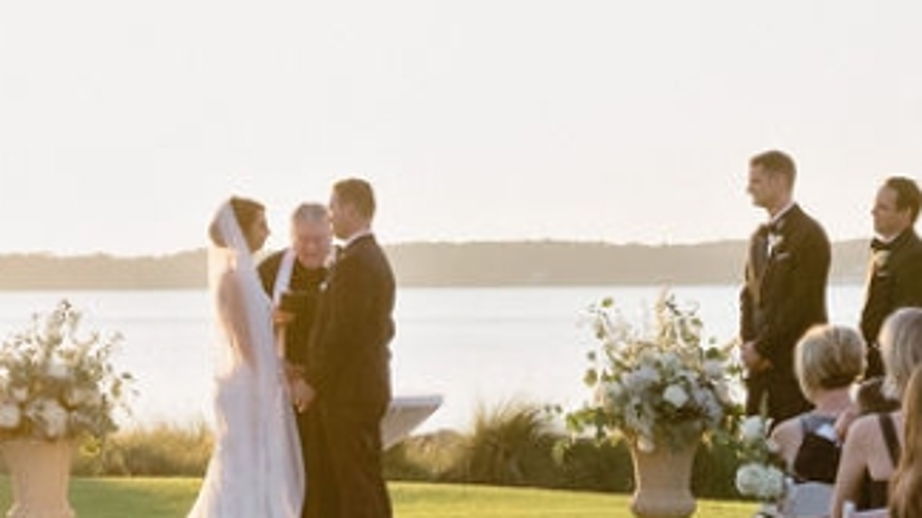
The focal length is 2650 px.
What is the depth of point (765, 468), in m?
9.312
